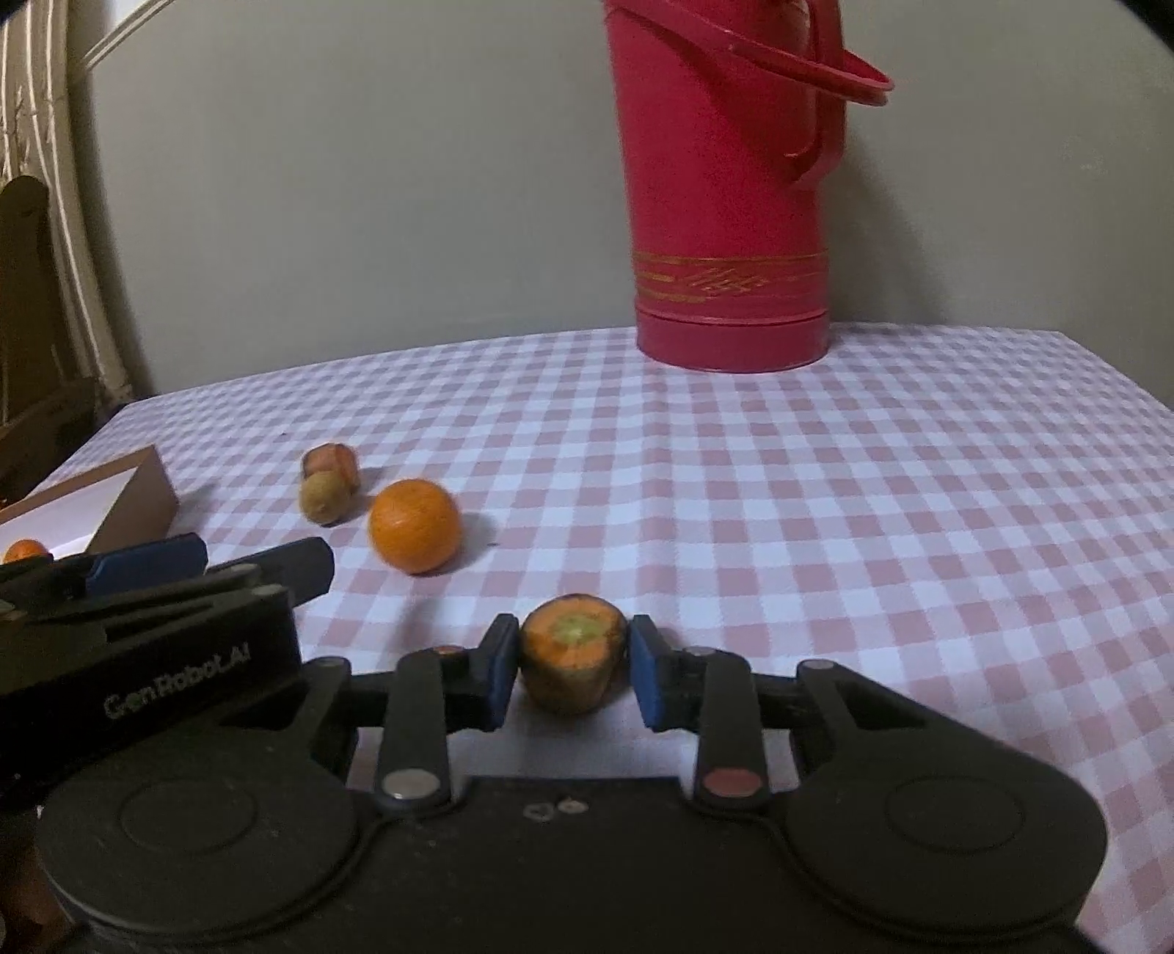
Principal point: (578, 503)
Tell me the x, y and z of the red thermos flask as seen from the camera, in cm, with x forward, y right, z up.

24.8, 9.2, 23.5

